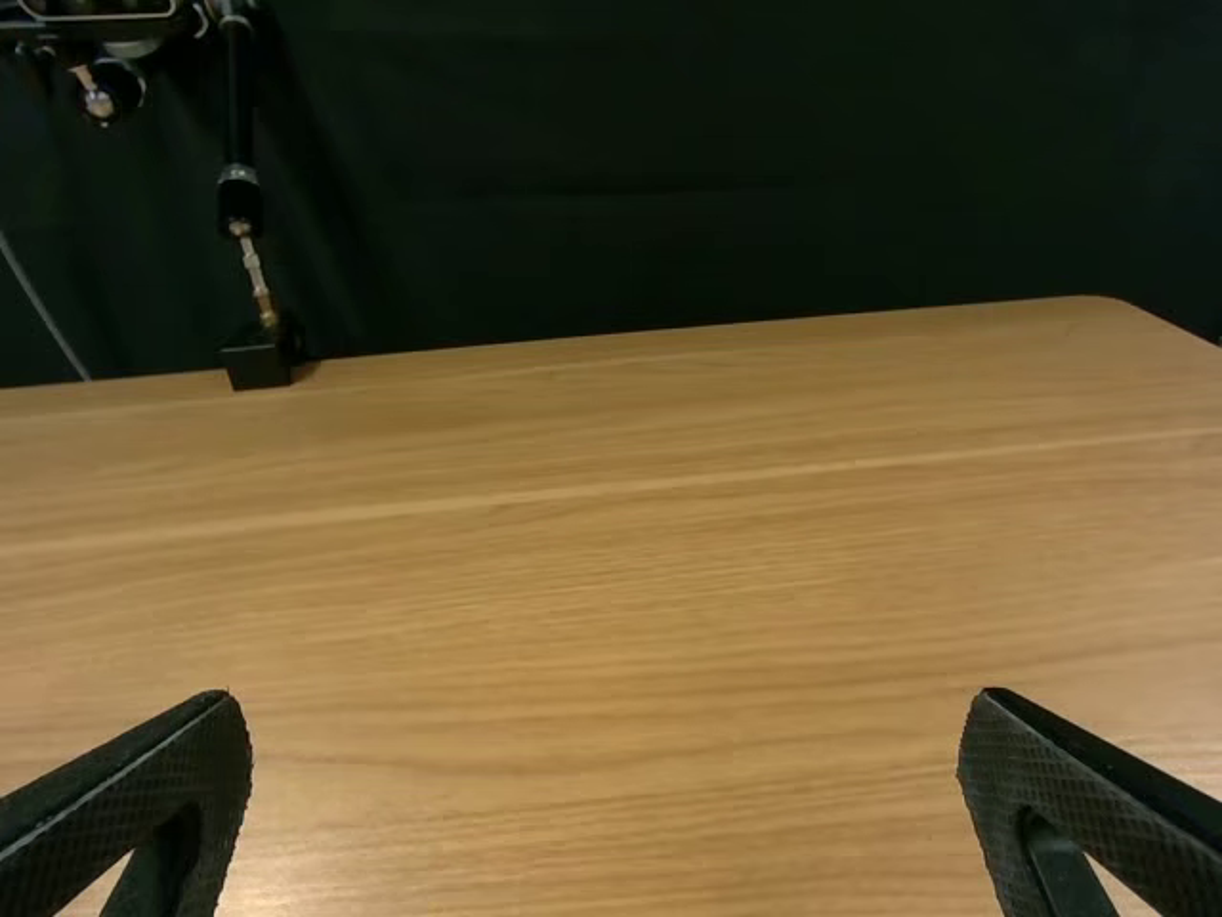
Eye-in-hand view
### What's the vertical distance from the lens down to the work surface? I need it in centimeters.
23.2 centimetres

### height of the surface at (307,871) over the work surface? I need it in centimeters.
0.0 centimetres

